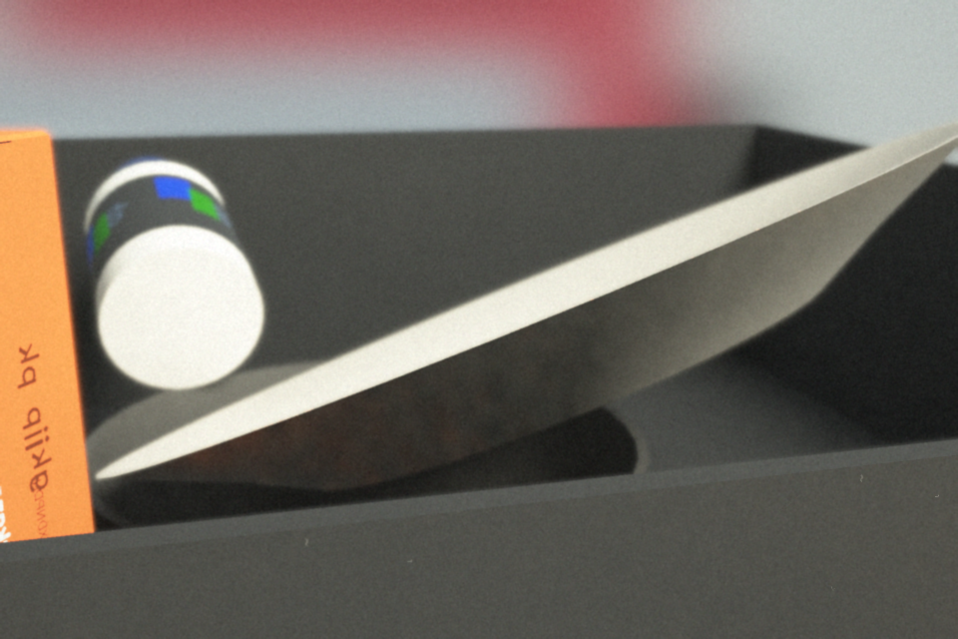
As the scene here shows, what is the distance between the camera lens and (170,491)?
0.367 m

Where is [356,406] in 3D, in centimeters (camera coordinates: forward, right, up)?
(21.3, -2.2, -1.5)

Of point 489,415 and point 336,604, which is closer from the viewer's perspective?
point 336,604

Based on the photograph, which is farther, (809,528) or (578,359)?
(578,359)

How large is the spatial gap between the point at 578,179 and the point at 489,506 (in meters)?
0.428

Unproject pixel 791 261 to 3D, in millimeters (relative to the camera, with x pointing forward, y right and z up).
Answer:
(231, 60, 11)

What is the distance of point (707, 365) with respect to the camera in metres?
0.593

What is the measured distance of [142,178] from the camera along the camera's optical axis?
0.407 m

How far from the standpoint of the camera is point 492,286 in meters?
0.562

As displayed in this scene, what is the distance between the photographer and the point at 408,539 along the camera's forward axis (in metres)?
0.142

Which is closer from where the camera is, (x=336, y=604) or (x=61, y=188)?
(x=336, y=604)

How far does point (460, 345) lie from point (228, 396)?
0.258 ft

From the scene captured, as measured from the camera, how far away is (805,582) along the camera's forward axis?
0.160 metres

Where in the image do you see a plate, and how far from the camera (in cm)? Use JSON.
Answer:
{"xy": [558, 345], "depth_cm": 21.2}

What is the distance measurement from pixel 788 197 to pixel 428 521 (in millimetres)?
260

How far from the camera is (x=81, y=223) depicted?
0.502m

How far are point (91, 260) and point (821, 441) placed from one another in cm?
29.5

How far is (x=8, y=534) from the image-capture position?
0.203m
